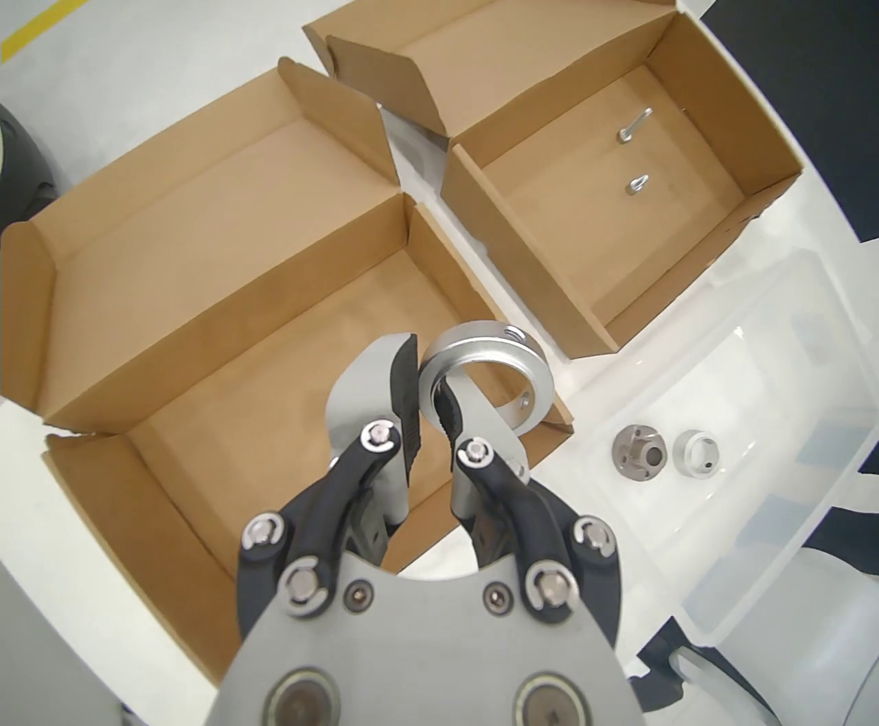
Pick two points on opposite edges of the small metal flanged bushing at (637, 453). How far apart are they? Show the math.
Real size ≈ 5.2 cm
Edges: (619, 469), (659, 435)
Size in pixels = √((659 − 619)² + (469 − 435)²) = 52 px
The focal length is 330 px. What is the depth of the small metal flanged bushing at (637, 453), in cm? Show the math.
Distance = focal length × real size / size in pixels = 330 × 5.2 / 52 = 33.0 cm
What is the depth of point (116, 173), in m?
0.317
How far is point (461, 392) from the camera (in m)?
0.115
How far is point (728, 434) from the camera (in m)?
0.345
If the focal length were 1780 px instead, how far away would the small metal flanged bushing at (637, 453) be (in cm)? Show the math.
Distance = focal length × real size / size in pixels = 1780 × 5.2 / 52 = 178.0 cm
